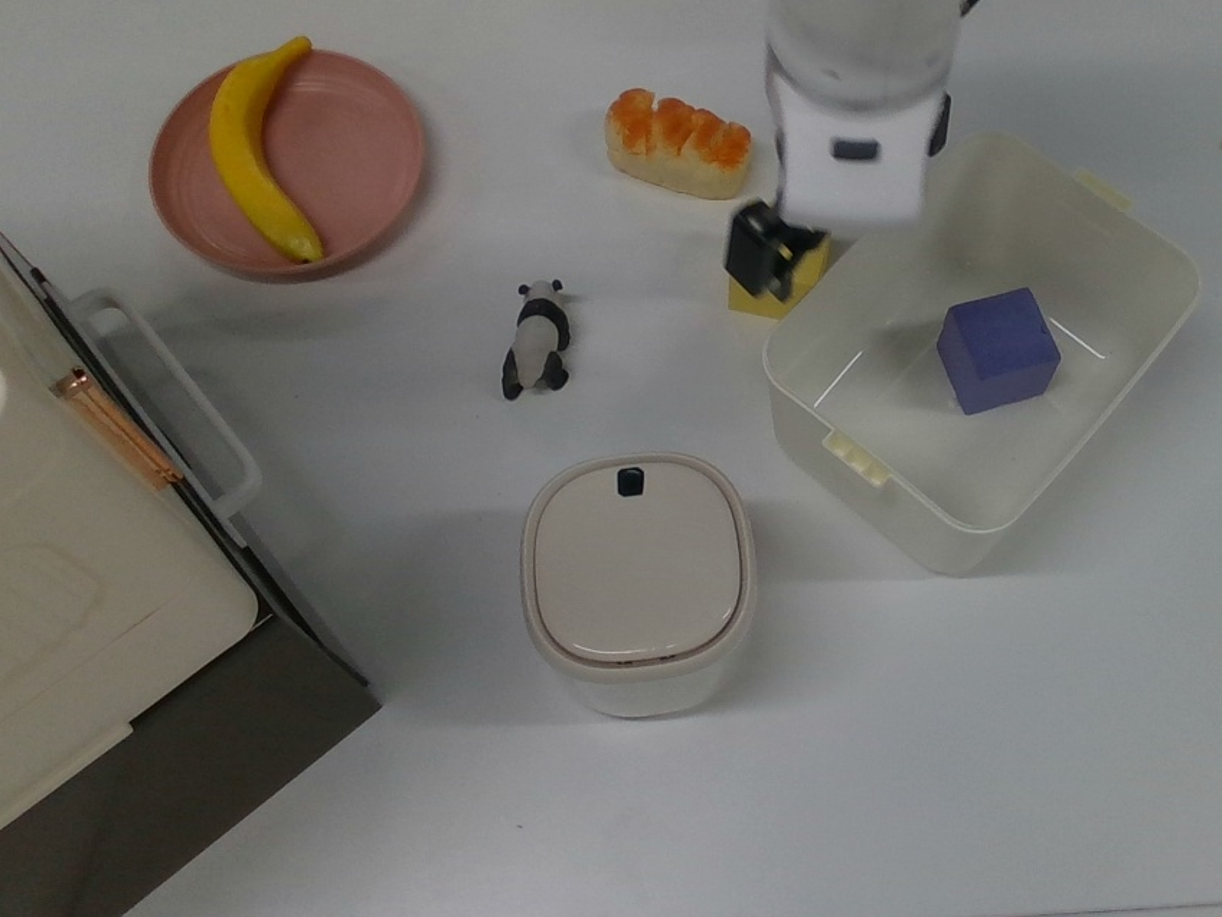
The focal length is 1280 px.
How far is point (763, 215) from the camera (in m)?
0.680
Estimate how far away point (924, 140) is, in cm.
57.9
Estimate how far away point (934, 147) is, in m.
0.749
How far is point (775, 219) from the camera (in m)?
0.680
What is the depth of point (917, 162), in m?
0.580
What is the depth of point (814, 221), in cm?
58.1
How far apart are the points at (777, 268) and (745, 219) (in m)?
0.056
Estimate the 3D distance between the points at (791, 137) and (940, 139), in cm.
19.1
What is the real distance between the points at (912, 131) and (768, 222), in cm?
12.2
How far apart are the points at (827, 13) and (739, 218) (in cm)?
18.2
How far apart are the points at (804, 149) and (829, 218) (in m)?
0.033
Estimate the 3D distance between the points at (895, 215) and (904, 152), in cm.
2.9
